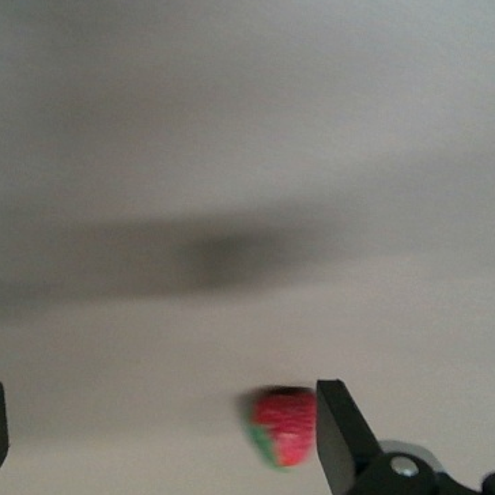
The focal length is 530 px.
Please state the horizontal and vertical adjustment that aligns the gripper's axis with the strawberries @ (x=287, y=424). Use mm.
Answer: Move the gripper 52 mm right and 49 mm down.
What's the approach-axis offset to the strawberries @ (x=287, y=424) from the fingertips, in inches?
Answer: That'd be 2.5 in.
